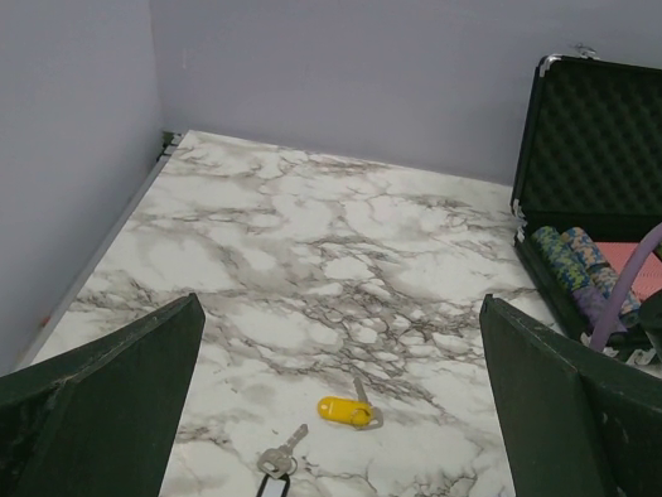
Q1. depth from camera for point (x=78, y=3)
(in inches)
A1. Roughly 20.0 inches from the viewpoint.

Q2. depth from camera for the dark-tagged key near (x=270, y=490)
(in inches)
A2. Roughly 15.0 inches from the viewpoint.

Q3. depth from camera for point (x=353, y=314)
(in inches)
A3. Roughly 20.9 inches from the viewpoint.

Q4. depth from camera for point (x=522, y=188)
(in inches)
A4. Roughly 25.2 inches from the viewpoint.

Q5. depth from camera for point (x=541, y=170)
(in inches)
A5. Roughly 25.1 inches from the viewpoint.

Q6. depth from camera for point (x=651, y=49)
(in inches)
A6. Roughly 25.1 inches from the viewpoint.

